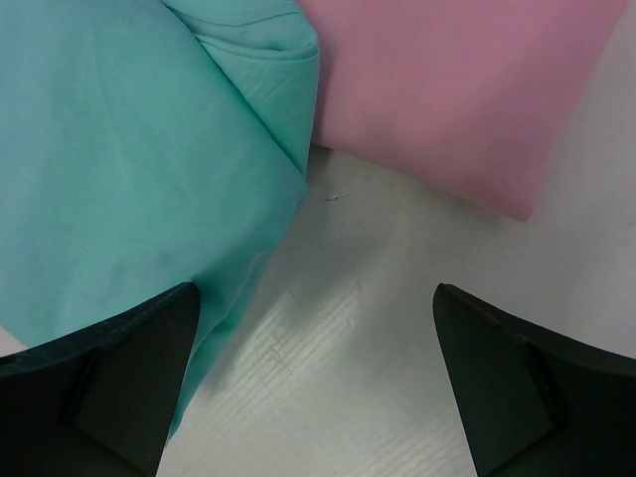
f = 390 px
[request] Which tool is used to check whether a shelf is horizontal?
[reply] A spirit level
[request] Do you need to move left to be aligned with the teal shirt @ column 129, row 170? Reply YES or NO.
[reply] YES.
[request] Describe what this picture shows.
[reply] A piece of teal fabric and a piece of pink fabric lie on a pale surface, with two dark gripper fingers reaching in from the bottom corners.
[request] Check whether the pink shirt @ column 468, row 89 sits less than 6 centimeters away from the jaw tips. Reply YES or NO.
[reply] NO.
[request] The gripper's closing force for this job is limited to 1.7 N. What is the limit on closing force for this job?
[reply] 1.7 N
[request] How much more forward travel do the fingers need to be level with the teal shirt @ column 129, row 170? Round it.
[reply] Looks like 5 centimeters.
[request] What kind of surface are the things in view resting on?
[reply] They are on a plain, pale grey or off-white surface.
